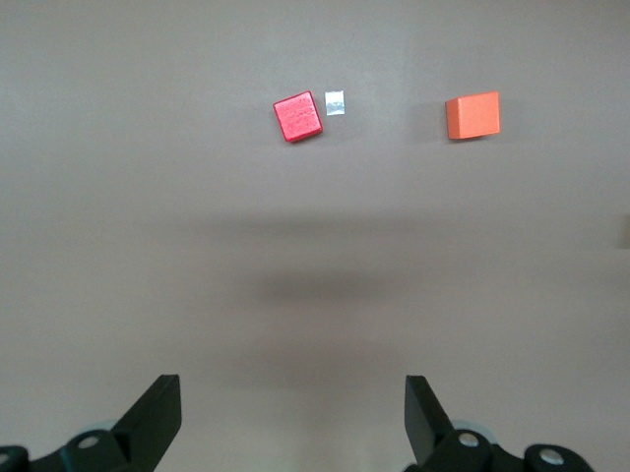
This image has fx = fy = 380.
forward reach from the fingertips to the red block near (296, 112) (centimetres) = 32.8
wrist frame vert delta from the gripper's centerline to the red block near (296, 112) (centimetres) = 19.3 up
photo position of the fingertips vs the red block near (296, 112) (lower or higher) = lower
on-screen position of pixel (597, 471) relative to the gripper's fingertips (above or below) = below
